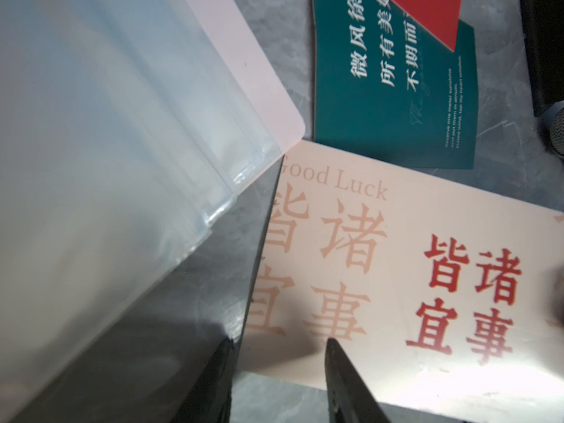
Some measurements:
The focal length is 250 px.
**If someone meant to list the cream card at (x=414, y=244) and the album from left to right but mistakenly went right to left, which would they name first, the cream card at (x=414, y=244) or the album? Return JSON.**
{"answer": "the cream card"}

**From the camera's view, which side of the cream card at (x=414, y=244) faces away from the album, right or left, so a sideways reach there won't hit the album? Return JSON.**
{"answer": "right"}

**Calling sorted(objects, key=lambda o: o.y) on pixel coordinates with y pointing down, which is last, the album or the cream card at (x=414, y=244)? Return JSON.**
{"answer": "the cream card"}

**With a dark bar growing down from the image's top, would the cream card at (x=414, y=244) stay uncovered longer than the album? Return JSON.**
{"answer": "yes"}

